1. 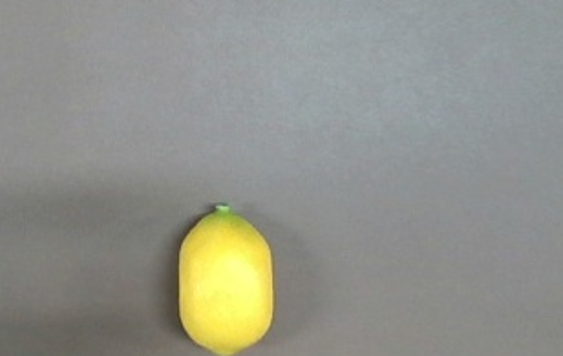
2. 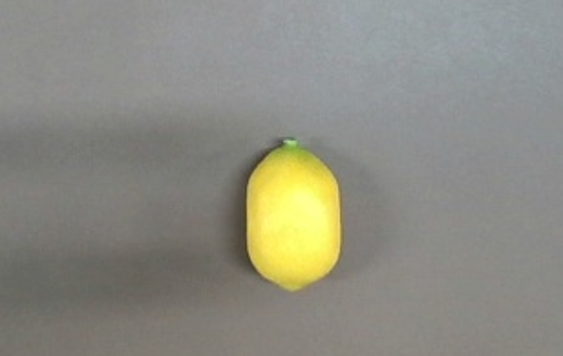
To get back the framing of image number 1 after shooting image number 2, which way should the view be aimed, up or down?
Up
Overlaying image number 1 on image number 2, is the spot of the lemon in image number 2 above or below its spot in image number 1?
Above
